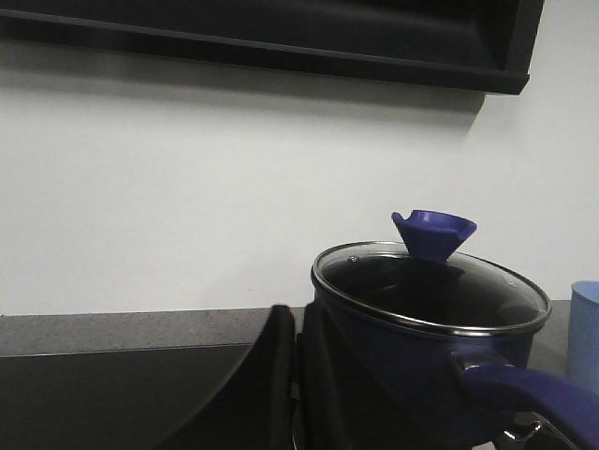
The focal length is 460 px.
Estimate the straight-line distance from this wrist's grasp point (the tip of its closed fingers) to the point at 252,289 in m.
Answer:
0.504

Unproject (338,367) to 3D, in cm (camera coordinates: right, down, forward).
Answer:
(0.7, 2.9, 8.3)

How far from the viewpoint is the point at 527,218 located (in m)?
0.689

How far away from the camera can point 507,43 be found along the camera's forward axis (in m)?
0.543

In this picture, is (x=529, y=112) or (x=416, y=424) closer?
(x=416, y=424)

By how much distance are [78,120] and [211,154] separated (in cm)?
14.6

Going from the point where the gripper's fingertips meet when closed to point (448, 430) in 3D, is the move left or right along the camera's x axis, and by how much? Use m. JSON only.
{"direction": "right", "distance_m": 0.092}

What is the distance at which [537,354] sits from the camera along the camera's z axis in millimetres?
565

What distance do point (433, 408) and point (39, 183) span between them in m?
0.460

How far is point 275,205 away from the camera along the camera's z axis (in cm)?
58.9

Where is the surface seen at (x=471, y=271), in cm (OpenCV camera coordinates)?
(13.3, 5.0, 35.9)

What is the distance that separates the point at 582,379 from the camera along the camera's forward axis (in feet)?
1.616

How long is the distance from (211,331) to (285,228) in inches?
6.14

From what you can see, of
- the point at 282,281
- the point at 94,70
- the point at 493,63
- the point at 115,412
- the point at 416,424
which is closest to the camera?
the point at 416,424

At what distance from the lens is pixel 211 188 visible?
563 mm

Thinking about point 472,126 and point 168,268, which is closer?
point 168,268

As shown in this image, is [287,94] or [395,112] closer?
[287,94]

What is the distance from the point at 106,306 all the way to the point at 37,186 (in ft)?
0.533

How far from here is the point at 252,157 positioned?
0.566 metres

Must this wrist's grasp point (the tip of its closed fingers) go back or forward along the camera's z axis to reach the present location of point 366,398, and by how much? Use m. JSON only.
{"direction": "back", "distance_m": 0.043}

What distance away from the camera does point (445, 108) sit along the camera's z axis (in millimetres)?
614

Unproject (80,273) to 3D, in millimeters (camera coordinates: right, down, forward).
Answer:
(-260, 79, 550)

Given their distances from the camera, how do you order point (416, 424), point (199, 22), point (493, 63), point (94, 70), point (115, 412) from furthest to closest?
point (493, 63) → point (94, 70) → point (199, 22) → point (115, 412) → point (416, 424)

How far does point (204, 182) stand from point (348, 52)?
0.737 ft

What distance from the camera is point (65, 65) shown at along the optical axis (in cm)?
49.3

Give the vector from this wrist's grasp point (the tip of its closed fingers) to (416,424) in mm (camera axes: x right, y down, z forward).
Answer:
(17, -1, -49)

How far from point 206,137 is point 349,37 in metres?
0.199
